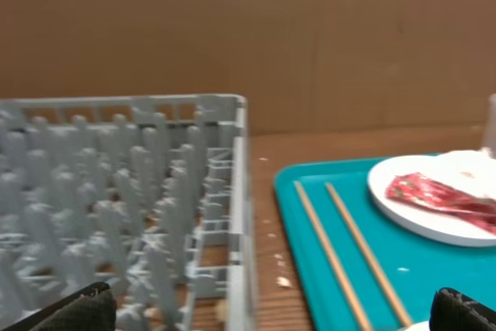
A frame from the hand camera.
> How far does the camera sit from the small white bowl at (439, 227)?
36.6 cm
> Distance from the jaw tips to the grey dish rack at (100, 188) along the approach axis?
27.4 cm
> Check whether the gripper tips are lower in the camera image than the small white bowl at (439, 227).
yes
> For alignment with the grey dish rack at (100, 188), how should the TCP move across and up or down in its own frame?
20.4 cm left / 10.3 cm down
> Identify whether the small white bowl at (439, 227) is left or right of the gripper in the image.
right
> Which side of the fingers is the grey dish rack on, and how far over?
20.4 cm left
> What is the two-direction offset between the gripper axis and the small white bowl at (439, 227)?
18.4 cm right / 13.2 cm down
